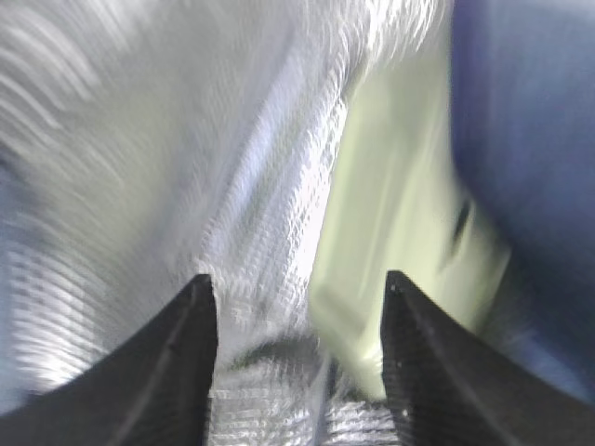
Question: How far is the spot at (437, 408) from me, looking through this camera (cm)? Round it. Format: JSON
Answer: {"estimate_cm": 8}

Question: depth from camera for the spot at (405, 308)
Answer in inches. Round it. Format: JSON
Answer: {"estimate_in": 4}

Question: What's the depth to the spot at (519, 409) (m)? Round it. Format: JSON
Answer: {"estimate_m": 0.06}

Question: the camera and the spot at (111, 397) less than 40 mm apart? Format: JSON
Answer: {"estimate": false}

